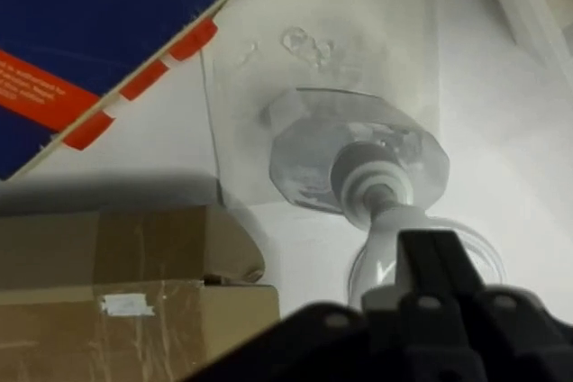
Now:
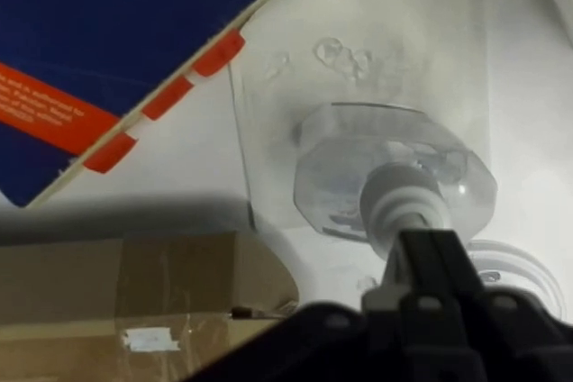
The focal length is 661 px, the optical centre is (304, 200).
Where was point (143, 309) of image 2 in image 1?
[120, 277]
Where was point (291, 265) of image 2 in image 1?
[258, 238]
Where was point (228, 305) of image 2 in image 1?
[200, 273]
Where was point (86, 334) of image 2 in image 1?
[65, 300]
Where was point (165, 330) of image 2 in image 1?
[140, 296]
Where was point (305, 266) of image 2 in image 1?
[271, 240]
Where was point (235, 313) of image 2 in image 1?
[207, 281]
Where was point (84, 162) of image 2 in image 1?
[64, 139]
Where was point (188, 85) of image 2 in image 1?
[164, 68]
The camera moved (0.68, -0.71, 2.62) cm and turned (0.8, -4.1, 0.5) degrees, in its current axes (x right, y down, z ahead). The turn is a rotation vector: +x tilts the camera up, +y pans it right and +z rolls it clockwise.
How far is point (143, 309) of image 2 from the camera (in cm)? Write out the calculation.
Same point in image 1: (120, 277)
Lens distortion: small
Without the rotation = (120, 277) rotated by (-0.8, 4.1, -0.5) degrees = (170, 286)
Disparity in x = 170 - 143 = 27 px
Pixels from centre = 170 - 304 = -134 px
Depth = (focal length * move right - pixels from centre * move ahead) / disparity = (661 * 0.68 - (-134) * 2.62) / 27 = (449.48 - (-351.08)) / 27 = 800.56 / 27 = 29.7 cm
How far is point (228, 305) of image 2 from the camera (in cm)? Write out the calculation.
Same point in image 1: (200, 273)
Lens distortion: small
Without the rotation = (200, 273) rotated by (-0.8, 4.1, -0.5) degrees = (249, 282)
Disparity in y = 282 - 305 = -23 px
Pixels from centre = 282 - 200 = 82 px
Depth = (focal length * move down - pixels from centre * move ahead) / disparity = (661 * (-0.71) - 82 * 2.62) / (-23) = (-469.31 - 214.84) / (-23) = -684.15 / (-23) = 29.7 cm
